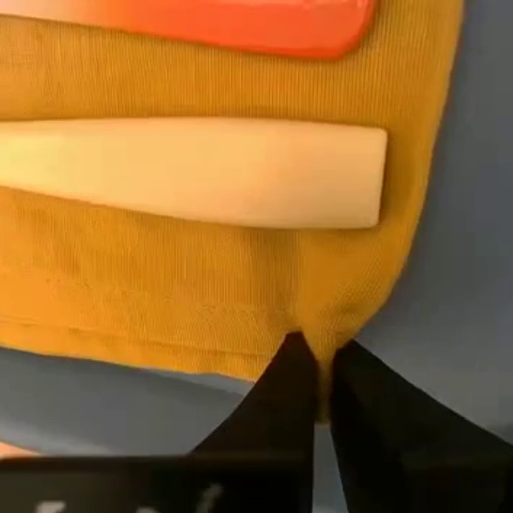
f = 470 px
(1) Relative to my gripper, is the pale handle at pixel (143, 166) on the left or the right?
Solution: left
